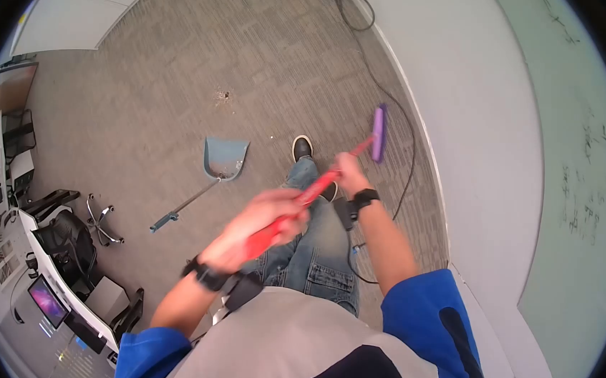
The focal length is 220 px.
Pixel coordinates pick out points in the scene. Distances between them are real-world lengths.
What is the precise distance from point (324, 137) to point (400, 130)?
43.0 centimetres

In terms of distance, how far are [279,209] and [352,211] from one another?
0.213 meters

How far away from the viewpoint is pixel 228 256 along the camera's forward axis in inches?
9.62

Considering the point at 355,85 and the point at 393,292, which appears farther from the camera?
the point at 355,85

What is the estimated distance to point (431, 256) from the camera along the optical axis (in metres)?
1.330

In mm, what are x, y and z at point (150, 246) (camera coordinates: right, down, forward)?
(-1350, 486, 1553)

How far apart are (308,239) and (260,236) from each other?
15.78 inches

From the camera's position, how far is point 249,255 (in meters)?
0.244

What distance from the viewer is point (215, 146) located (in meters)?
1.193

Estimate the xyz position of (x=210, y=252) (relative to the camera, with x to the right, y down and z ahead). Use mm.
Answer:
(-113, 77, 244)

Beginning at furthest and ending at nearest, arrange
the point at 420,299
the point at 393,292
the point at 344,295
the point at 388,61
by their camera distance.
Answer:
the point at 388,61, the point at 344,295, the point at 393,292, the point at 420,299

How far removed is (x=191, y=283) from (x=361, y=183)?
36.0cm

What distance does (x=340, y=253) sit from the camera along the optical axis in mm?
553

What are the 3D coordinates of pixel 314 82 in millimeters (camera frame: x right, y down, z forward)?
(62, -560, 1059)

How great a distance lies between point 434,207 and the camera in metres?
1.218

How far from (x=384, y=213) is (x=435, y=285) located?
16.8 centimetres

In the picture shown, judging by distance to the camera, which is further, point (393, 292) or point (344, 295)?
point (344, 295)

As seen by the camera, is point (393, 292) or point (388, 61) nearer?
point (393, 292)

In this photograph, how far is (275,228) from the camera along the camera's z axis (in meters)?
0.265

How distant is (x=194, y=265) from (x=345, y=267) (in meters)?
0.370

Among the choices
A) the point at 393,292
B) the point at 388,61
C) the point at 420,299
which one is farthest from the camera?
the point at 388,61

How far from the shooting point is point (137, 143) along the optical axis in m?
1.212

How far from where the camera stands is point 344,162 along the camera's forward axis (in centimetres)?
48.7
